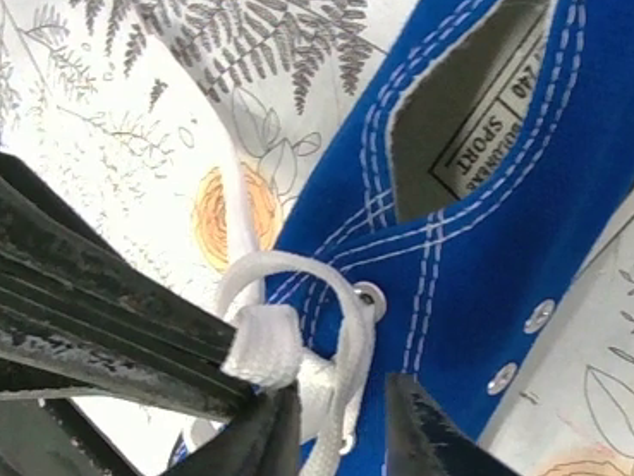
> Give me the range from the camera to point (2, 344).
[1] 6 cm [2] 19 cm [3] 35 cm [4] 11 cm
4
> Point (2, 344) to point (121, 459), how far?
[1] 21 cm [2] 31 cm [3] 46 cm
1
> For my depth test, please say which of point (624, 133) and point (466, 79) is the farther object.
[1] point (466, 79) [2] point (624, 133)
1
